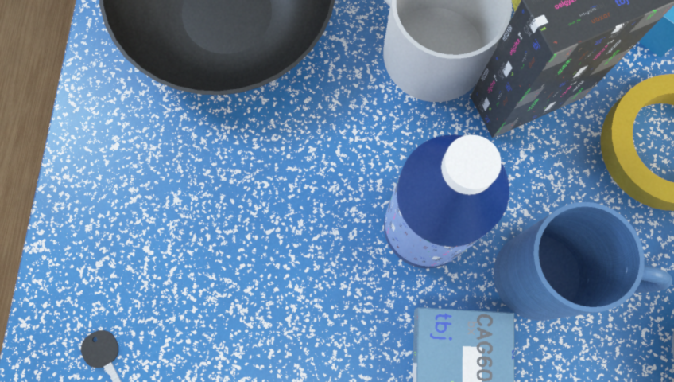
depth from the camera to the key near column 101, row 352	21.0 inches
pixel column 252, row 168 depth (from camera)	22.4 inches
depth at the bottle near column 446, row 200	15.6 inches
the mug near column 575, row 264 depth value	21.6 inches
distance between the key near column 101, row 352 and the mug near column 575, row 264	14.8 inches
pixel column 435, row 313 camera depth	20.4 inches
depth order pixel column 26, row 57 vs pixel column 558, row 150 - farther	pixel column 26, row 57
